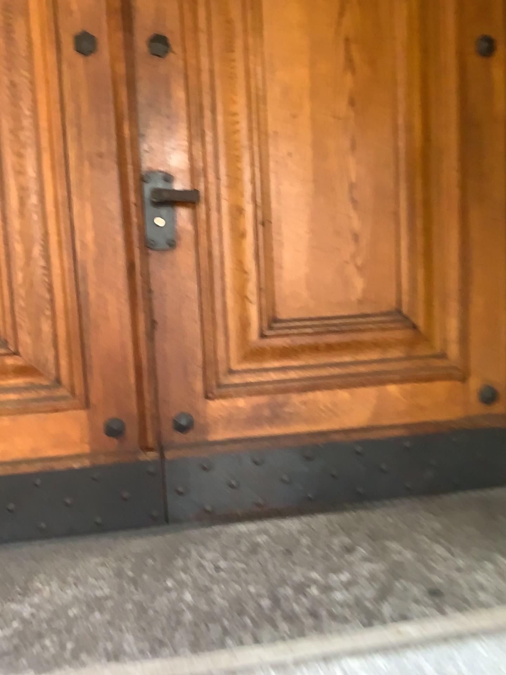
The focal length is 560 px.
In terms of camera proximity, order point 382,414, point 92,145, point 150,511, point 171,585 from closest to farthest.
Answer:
point 171,585
point 92,145
point 150,511
point 382,414

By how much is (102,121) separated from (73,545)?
121 cm

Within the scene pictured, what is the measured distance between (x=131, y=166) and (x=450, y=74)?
101 cm

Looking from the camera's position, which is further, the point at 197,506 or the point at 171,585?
the point at 197,506

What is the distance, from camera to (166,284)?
5.45ft

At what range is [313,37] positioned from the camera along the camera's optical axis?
165 cm

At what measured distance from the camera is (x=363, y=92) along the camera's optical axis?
5.53 feet

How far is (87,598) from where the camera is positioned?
4.42 ft

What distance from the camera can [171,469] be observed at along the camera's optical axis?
170cm

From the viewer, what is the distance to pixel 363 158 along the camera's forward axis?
67.4 inches

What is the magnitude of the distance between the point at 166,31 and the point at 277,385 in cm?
108

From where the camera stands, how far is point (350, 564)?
1450mm

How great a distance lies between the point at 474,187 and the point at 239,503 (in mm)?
1244

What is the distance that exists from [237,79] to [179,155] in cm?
28

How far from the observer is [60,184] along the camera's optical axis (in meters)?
1.58

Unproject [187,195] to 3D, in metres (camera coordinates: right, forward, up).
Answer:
(-0.19, 1.64, 0.40)

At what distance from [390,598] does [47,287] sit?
121 centimetres

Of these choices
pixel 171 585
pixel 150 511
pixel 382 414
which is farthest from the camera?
pixel 382 414

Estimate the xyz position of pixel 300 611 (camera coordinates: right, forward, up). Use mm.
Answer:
(110, 1268, -638)

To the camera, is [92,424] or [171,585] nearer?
[171,585]

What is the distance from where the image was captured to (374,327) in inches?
69.6

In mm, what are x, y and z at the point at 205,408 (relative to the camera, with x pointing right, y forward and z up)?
(-143, 1722, -242)
